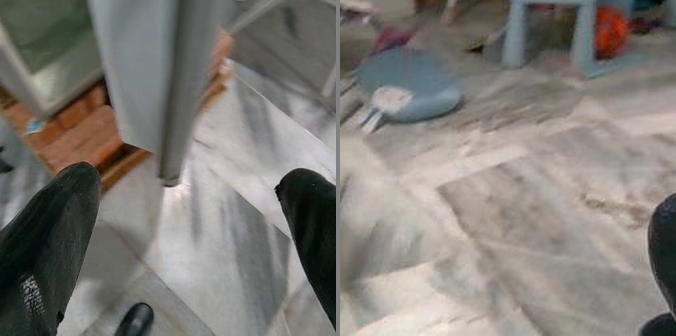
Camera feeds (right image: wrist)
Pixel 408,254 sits 1170 millimetres from the camera.
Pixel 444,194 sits 1340 millimetres from the camera.
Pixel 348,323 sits 1017 millimetres from the camera.
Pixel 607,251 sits 1189 millimetres from the camera.
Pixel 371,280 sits 1108 millimetres from the camera.
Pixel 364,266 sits 1140 millimetres from the camera.
